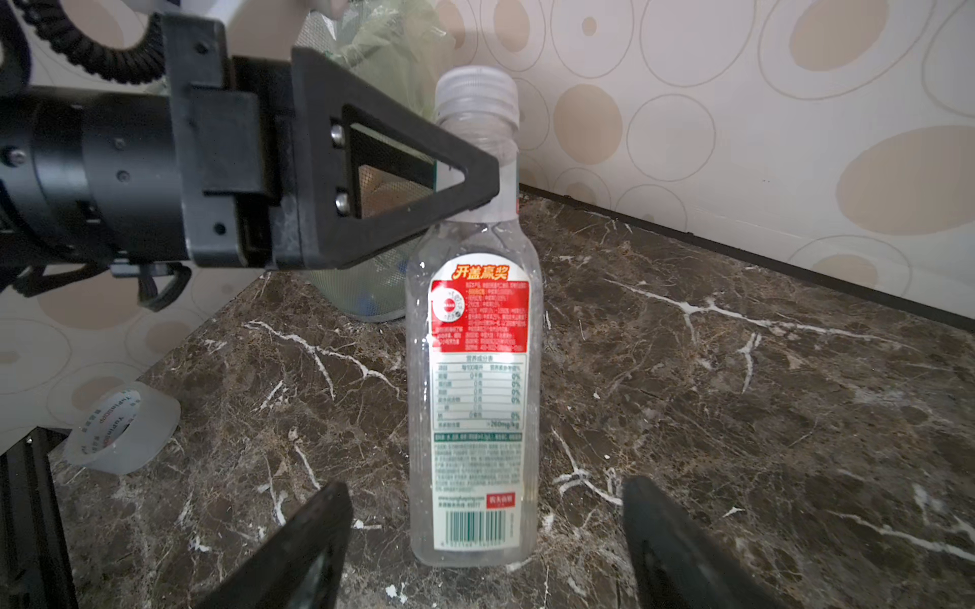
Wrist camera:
[request] The label near [479, 286] closer than 1.9 in to the fingertips? Yes or no?
[reply] no
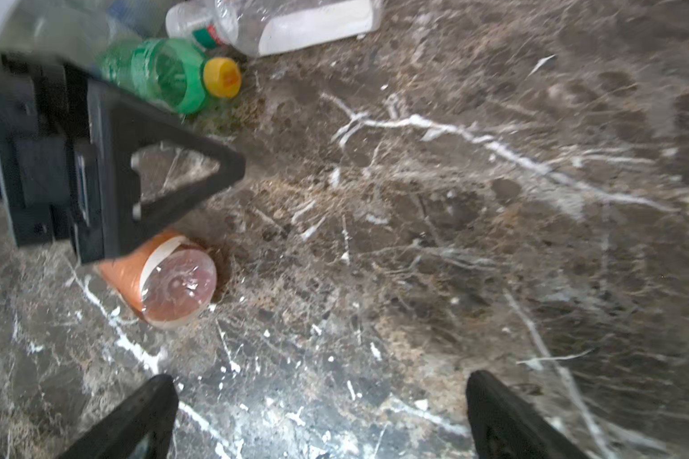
[request] The green bottle near [161, 68] closer than 22 in to the fingertips? Yes or no?
[reply] yes
